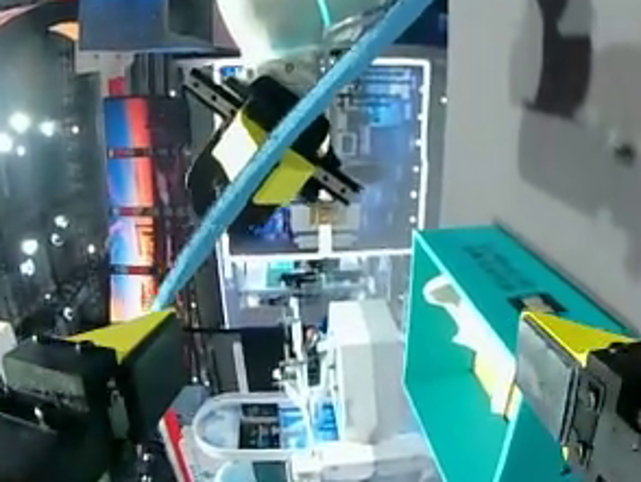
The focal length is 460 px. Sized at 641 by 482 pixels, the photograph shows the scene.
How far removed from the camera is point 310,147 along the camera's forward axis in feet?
0.959

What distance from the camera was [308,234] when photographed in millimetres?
6326

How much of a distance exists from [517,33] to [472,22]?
0.175 m

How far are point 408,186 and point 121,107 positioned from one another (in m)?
3.746

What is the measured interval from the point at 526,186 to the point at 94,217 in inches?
259.48

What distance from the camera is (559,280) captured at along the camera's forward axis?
0.519 m

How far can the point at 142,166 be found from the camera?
574.7cm

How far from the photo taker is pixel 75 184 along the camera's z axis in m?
5.571

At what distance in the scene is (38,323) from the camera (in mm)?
5044

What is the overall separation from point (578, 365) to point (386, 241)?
5227 millimetres

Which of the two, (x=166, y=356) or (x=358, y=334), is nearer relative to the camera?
(x=166, y=356)

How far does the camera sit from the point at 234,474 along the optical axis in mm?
5465

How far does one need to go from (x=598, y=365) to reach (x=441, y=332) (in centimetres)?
73.6

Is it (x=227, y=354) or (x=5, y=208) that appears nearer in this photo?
(x=5, y=208)

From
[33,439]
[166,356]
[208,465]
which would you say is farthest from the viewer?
[208,465]

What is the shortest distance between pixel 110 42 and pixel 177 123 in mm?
3530

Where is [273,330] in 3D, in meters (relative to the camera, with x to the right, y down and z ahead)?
(-0.713, 1.353, 6.855)

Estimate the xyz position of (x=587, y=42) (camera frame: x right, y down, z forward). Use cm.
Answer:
(29.7, -21.2, 41.6)

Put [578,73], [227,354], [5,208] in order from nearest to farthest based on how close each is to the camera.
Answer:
[578,73], [5,208], [227,354]

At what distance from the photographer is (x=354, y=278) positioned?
627.6 cm

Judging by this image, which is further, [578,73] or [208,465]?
[208,465]

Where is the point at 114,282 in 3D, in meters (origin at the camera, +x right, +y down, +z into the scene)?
(-3.003, 0.702, 6.288)

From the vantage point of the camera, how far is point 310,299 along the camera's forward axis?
21.625 feet
